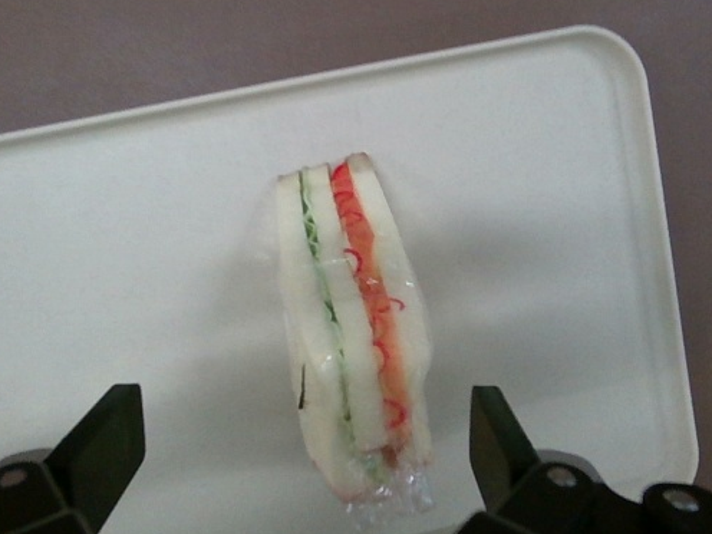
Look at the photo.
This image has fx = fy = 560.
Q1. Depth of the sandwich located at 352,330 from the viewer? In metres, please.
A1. Around 0.215m.

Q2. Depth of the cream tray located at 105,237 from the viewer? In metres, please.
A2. Around 0.269m.

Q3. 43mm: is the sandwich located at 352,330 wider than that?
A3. Yep.

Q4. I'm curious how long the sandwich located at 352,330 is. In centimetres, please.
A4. Around 14.7cm.

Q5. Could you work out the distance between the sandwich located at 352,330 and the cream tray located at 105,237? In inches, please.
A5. Around 5.3in.

